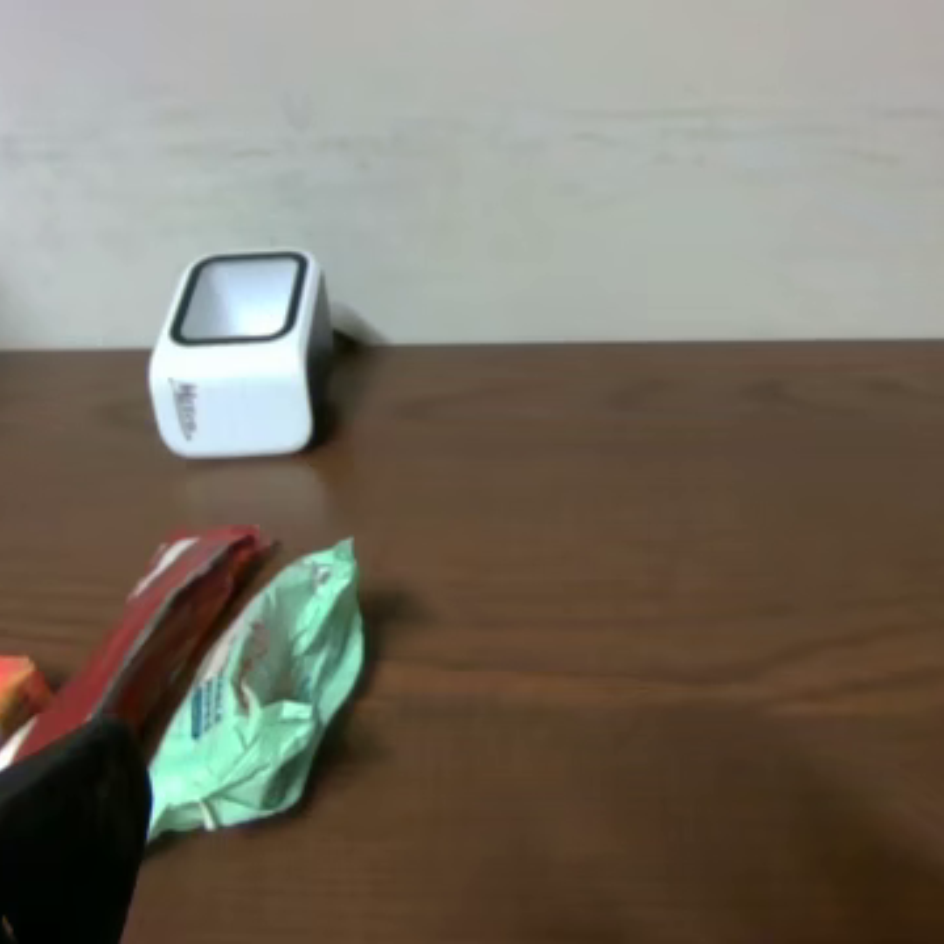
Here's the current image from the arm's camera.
What's the packet near (276, 677)'s width? [cm] Answer in JSON. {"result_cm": 4.8}
In the real world, how long is the packet near (276, 677)? [cm] Answer in JSON. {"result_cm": 10.5}
Say the depth of the packet near (276, 677). [cm] Answer in JSON. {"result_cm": 28.7}
